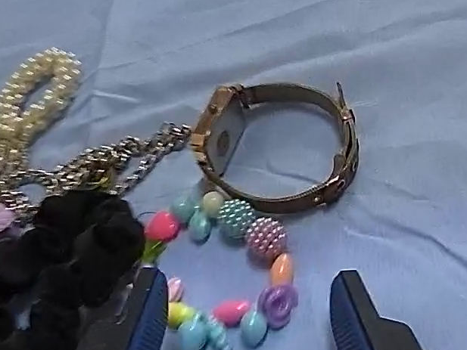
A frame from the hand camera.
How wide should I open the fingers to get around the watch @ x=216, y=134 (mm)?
61

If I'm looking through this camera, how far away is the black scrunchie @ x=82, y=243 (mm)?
150

